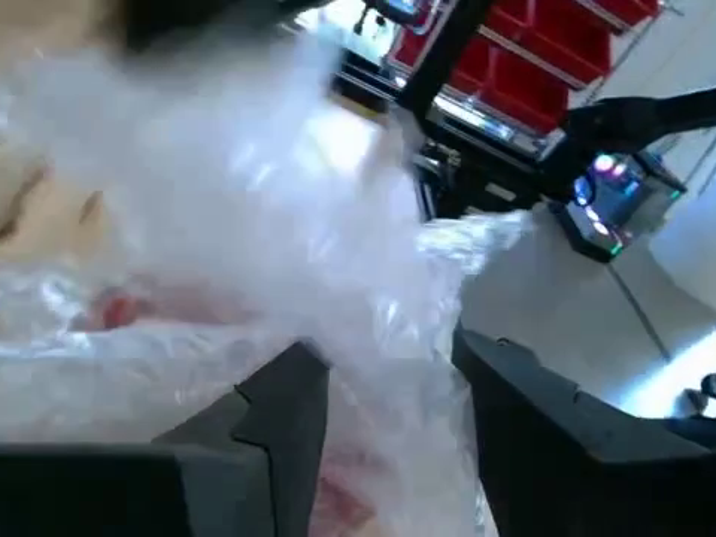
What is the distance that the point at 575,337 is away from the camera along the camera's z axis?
2.16 m

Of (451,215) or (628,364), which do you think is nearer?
(451,215)

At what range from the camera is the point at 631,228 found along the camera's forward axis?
3.10m

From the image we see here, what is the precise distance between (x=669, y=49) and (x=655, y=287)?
1.42m

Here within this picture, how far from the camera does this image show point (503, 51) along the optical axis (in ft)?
10.03

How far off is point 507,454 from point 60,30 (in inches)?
19.96

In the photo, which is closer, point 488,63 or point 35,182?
point 35,182

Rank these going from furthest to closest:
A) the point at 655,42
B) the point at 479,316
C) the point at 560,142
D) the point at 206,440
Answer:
1. the point at 655,42
2. the point at 479,316
3. the point at 560,142
4. the point at 206,440

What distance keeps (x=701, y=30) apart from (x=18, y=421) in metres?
3.58

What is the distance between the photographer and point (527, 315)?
2104 mm

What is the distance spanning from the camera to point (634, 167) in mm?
3016

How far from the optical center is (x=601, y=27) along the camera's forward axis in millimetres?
2782

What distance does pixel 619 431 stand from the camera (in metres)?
0.06

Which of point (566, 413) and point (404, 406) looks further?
point (404, 406)

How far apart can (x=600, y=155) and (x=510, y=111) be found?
2.57 m

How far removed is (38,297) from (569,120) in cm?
68.1

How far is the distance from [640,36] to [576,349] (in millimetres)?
1958

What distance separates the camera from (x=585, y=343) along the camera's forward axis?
7.096 feet

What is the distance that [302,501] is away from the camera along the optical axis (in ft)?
0.22

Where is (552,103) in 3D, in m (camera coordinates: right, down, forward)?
(1.217, -1.032, 3.053)

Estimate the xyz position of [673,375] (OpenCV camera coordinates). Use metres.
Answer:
(1.532, 0.520, 2.362)

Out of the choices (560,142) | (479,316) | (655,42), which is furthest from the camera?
(655,42)

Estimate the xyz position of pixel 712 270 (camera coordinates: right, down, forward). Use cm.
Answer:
(225.2, 1.5, 310.1)
